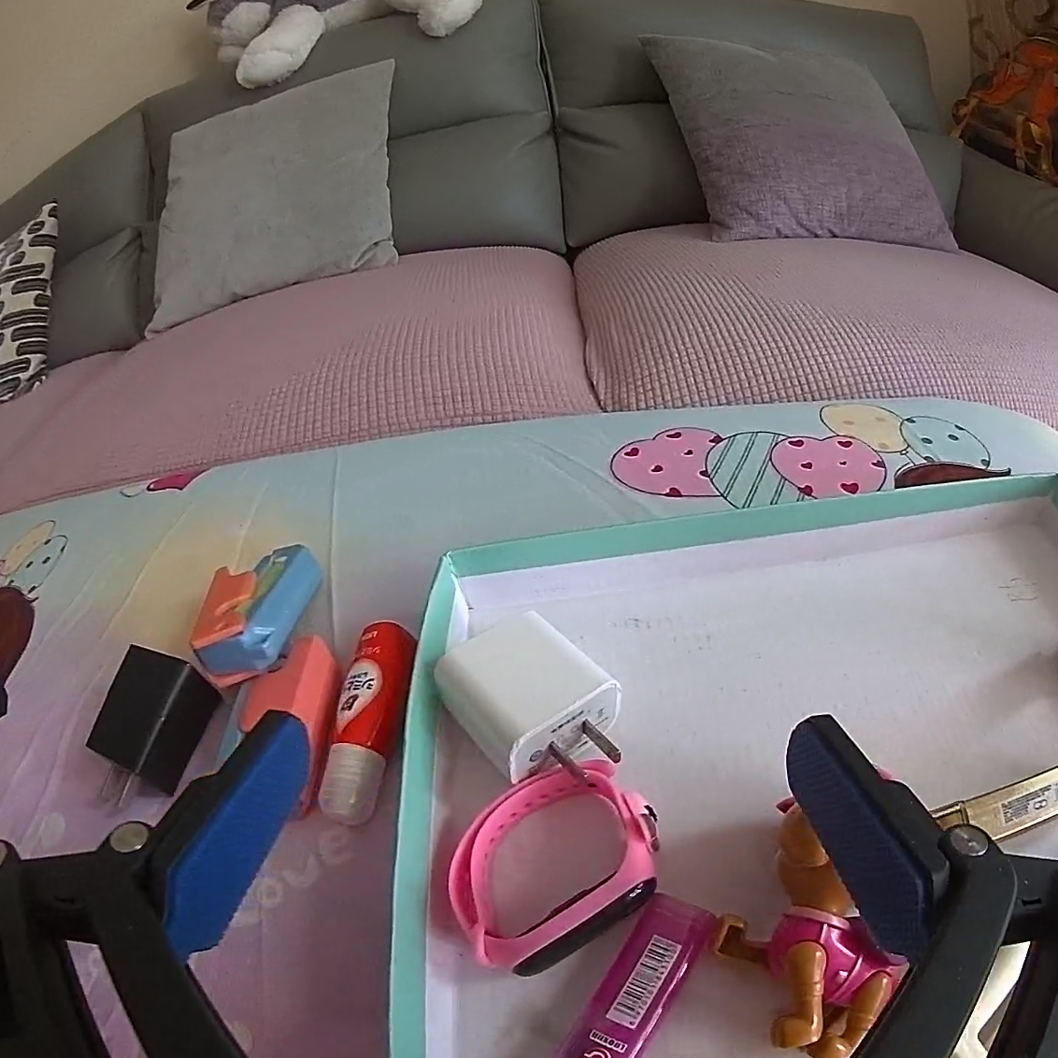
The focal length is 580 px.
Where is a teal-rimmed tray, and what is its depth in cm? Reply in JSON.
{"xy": [721, 524], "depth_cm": 20.9}
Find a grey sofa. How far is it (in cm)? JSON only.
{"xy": [534, 122], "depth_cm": 73.9}
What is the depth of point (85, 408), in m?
0.522
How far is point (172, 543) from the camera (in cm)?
28.7
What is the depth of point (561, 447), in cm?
30.8
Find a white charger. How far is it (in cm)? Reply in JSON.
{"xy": [524, 693], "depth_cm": 16.3}
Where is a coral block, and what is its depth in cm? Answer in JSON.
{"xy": [300, 693], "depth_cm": 18.8}
